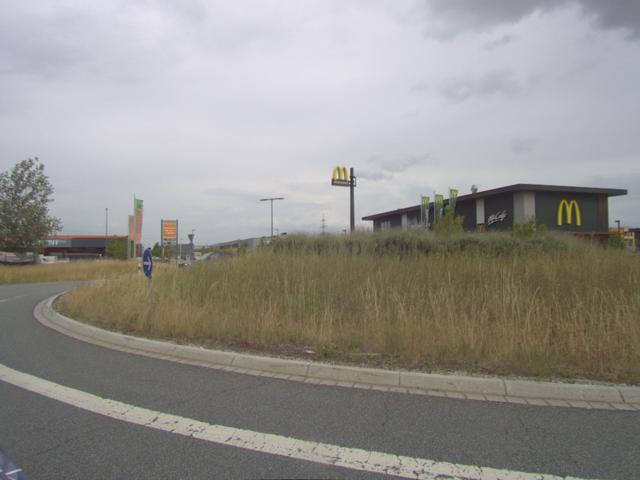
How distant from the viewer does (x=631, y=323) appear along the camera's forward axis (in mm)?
6326

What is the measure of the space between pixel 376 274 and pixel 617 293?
14.4 ft

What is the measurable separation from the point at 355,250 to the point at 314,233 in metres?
3.47

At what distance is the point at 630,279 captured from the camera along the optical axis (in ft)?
29.0

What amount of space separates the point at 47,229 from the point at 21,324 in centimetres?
3864

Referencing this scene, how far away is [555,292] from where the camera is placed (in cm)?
777

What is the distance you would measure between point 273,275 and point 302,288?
4.97 feet

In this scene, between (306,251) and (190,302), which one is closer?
(190,302)

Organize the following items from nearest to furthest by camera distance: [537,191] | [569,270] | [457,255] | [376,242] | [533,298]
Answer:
[533,298], [569,270], [457,255], [376,242], [537,191]

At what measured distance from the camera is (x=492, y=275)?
29.3 ft

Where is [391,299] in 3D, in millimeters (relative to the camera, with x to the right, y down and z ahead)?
(1369, 1103, 7756)

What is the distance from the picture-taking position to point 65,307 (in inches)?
352

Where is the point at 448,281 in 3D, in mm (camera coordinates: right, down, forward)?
(2683, 848, 8534)

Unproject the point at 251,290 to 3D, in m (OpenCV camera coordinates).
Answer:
(-1.63, 1.15, 9.33)

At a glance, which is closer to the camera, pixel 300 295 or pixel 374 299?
pixel 374 299

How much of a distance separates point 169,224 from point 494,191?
44498mm

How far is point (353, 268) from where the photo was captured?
10.9 m

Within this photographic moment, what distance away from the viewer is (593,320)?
606 centimetres

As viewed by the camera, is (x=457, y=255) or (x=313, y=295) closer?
(x=313, y=295)

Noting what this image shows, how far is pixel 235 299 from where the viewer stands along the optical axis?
8.54m

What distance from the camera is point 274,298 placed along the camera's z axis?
8599 mm

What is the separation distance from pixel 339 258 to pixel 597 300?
20.3 ft

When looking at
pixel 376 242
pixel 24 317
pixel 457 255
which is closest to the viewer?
pixel 24 317
